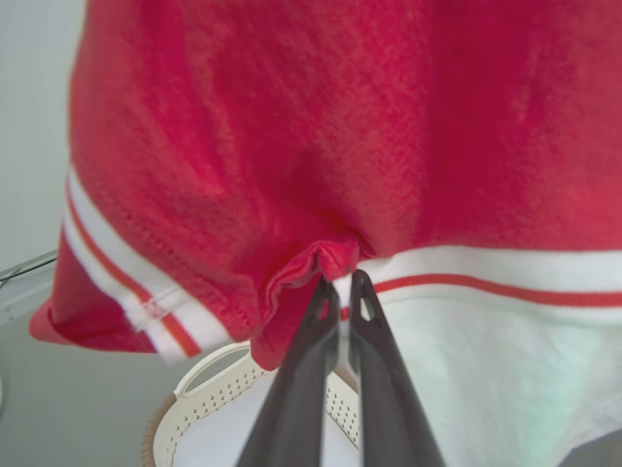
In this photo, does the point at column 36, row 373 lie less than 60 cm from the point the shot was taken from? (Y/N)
Y
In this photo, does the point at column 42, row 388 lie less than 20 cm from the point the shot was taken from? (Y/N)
N
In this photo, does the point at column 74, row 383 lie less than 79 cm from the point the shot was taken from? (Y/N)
Y
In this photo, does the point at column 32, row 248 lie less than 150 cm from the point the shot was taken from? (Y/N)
Y
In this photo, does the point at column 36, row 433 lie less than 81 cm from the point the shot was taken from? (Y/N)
Y
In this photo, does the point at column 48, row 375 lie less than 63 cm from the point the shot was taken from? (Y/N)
Y
